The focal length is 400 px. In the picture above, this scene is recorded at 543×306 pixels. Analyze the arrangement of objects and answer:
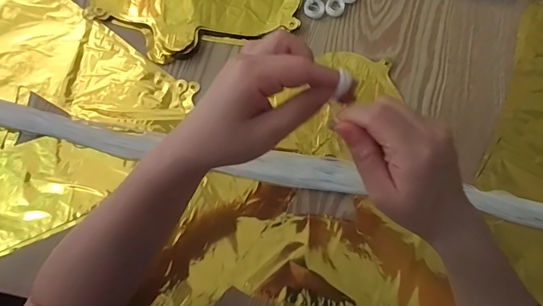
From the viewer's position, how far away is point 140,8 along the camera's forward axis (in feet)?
1.641

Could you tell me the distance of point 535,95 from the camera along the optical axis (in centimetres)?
44.0

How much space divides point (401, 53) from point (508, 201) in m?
0.207

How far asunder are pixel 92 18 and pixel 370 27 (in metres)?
0.340

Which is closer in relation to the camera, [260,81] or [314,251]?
[260,81]

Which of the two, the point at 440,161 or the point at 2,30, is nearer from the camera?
the point at 440,161

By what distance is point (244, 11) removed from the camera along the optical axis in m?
0.493

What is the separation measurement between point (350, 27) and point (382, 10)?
0.049 m

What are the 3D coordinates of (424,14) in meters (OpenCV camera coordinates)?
(0.194, -0.176, 0.481)

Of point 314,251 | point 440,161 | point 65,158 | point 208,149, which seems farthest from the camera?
point 65,158

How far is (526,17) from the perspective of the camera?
1.538ft

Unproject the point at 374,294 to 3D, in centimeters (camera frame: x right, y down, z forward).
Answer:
(10.7, 14.4, 41.0)

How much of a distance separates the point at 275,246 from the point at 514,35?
0.386 m

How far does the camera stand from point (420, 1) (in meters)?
0.486

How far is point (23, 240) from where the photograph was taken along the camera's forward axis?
44.9cm

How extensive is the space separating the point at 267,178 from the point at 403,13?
0.269 metres

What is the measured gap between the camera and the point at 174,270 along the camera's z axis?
1.432 ft

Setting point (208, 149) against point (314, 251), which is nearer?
point (208, 149)

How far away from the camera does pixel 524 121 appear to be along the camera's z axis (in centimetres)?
43.4

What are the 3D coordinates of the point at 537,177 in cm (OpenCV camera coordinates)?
(29.7, 2.8, 41.9)

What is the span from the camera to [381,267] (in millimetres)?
415

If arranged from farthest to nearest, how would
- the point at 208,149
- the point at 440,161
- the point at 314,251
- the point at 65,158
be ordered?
the point at 65,158, the point at 314,251, the point at 208,149, the point at 440,161

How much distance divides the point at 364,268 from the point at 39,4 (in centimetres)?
49.0
